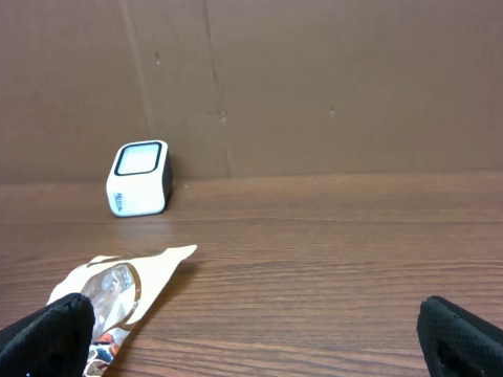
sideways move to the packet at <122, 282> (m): left: 0.138
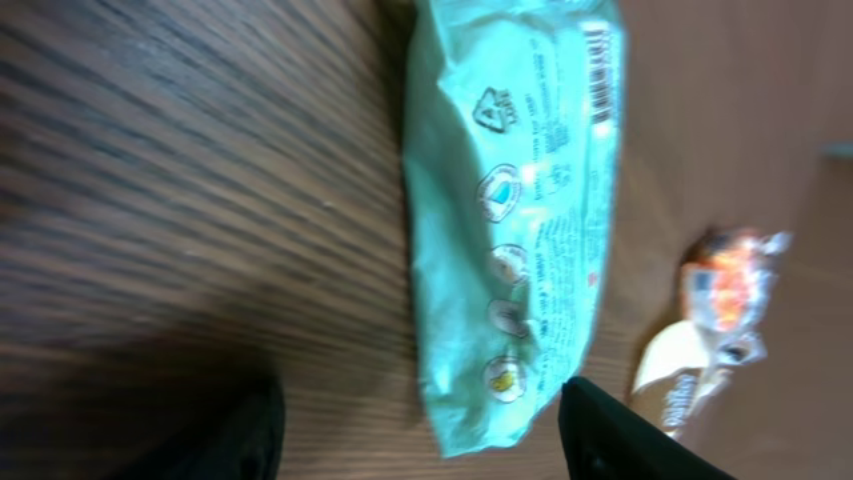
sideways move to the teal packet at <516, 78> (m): right: 0.020
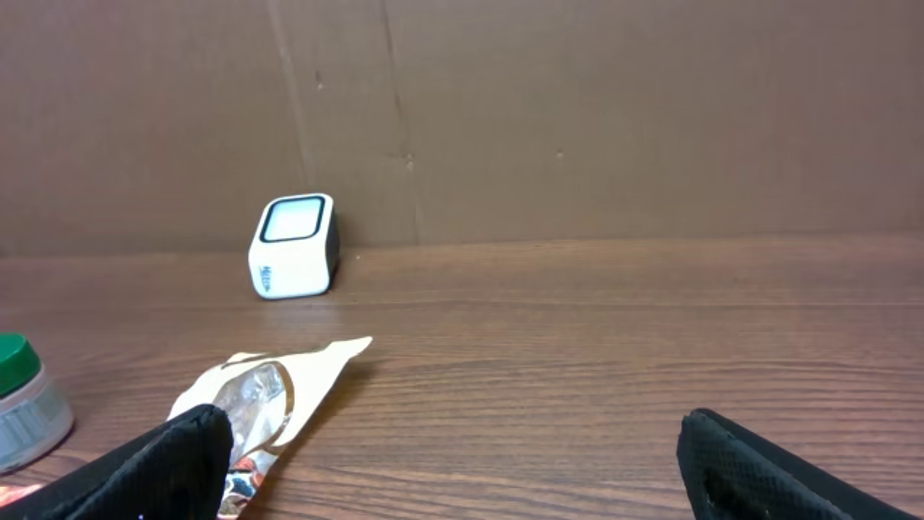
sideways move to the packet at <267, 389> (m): left: 0.138
